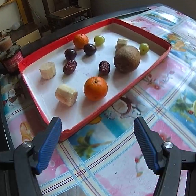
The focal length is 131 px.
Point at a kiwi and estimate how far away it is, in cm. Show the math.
Pixel: (127, 60)
Endpoints: (121, 47), (133, 71)
Apparent size = √((133 - 121)² + (71 - 47)²) = 27 px
Real size ≈ 4.8 cm
Depth = focal length · real size / apparent size = 131 · 4.8 / 27 = 23.3 cm
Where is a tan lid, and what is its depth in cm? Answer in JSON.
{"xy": [4, 43], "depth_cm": 20.4}
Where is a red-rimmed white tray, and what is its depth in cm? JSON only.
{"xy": [143, 73], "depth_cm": 20.0}
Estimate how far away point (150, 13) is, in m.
0.446
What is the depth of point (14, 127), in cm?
17.8
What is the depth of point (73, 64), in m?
0.238
